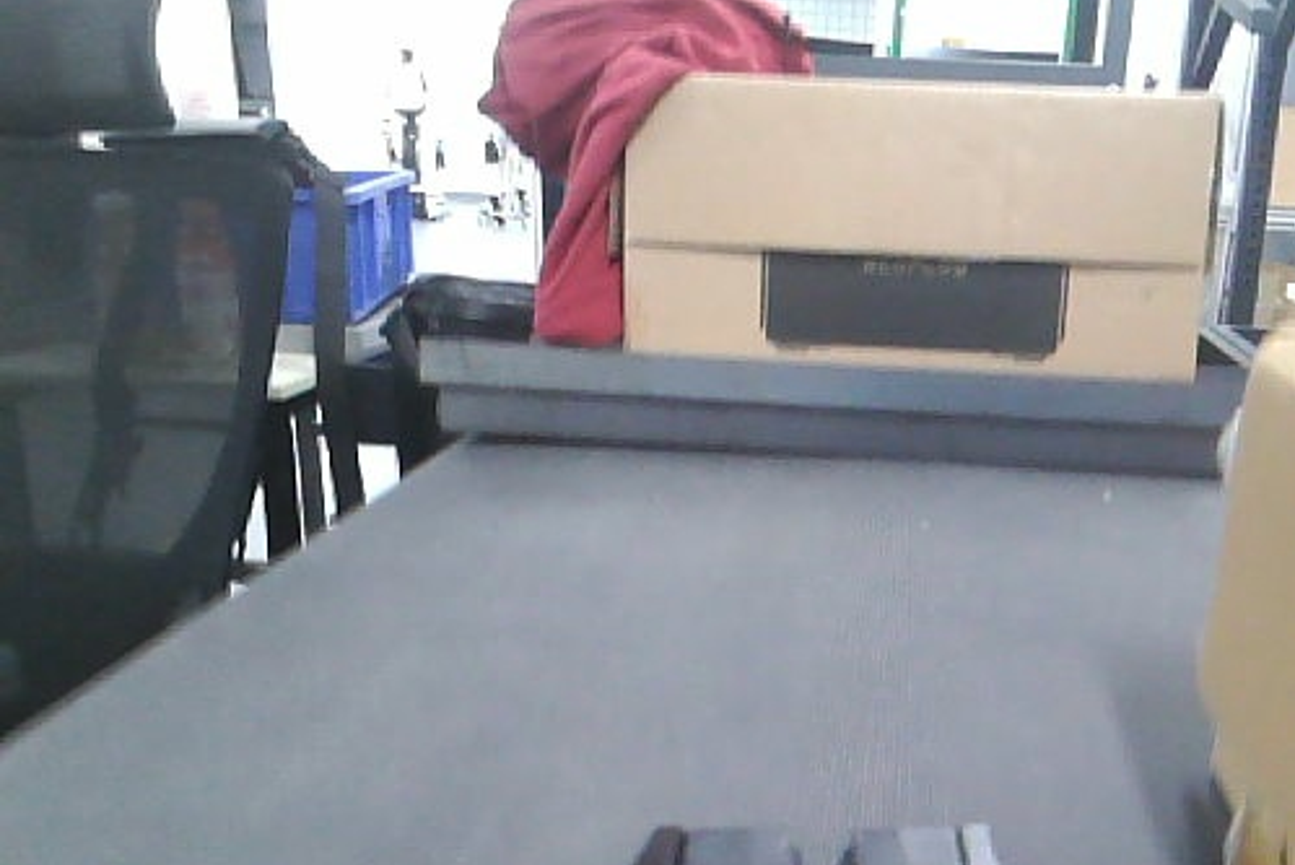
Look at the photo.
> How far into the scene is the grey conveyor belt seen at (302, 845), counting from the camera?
About 48.4cm.
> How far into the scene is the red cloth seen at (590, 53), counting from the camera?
About 100.0cm.
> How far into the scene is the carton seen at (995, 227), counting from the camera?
About 98.5cm.
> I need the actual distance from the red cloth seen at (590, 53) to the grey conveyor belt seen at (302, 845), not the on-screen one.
About 71.6cm.
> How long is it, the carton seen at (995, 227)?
About 45.2cm.
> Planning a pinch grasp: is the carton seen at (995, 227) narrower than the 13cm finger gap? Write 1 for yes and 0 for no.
0
